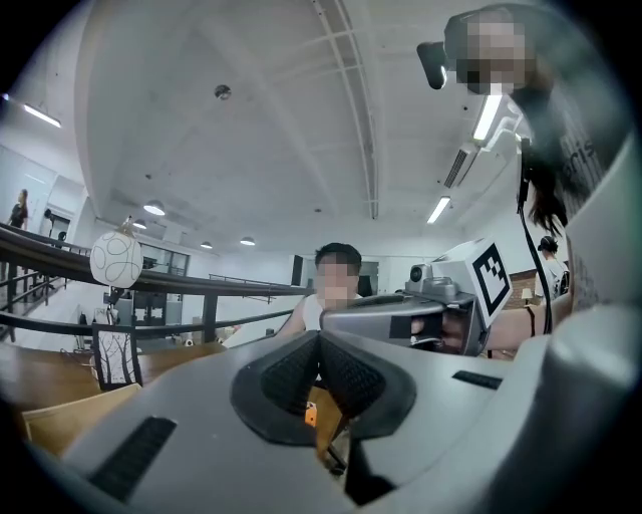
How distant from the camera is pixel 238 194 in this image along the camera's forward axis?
12.254 feet

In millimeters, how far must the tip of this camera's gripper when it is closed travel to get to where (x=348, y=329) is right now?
18

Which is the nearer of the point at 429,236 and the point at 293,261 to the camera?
the point at 429,236

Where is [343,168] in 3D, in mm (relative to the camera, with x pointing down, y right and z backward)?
(-1875, 524, -2898)

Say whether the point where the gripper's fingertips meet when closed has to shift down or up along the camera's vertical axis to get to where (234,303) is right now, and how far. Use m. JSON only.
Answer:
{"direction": "down", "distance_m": 1.795}

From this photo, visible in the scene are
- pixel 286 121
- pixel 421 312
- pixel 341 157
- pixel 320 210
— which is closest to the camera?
pixel 421 312

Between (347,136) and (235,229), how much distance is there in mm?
5042

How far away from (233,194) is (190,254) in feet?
12.91

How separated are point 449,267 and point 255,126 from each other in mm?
3130

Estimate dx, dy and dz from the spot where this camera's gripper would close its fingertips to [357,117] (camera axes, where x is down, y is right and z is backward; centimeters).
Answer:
(-206.5, 55.4, -158.3)

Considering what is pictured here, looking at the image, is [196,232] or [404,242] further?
[196,232]

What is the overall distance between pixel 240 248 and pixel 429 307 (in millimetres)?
6791

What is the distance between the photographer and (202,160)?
250.4 cm

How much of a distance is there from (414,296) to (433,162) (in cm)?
357.5

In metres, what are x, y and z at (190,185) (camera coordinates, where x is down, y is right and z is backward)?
(-1.990, -3.549, -3.204)

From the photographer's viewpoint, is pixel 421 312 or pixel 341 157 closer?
pixel 421 312

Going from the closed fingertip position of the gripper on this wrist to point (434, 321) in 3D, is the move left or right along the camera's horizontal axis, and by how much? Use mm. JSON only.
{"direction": "right", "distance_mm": 89}

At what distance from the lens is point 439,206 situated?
104.87 inches

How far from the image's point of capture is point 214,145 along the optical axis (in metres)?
2.21

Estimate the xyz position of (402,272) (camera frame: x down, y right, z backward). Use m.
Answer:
(0.489, 2.653, -4.407)

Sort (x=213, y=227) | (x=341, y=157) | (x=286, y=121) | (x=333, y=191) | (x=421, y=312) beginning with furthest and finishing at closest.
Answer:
(x=213, y=227), (x=333, y=191), (x=341, y=157), (x=286, y=121), (x=421, y=312)

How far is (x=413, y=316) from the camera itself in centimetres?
10.4

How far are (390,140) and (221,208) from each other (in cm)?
501.7

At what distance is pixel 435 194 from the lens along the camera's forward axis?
10.071ft

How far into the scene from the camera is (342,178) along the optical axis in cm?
316.9

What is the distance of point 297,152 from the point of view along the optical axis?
2511 millimetres

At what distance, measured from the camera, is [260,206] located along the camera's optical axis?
4278 millimetres
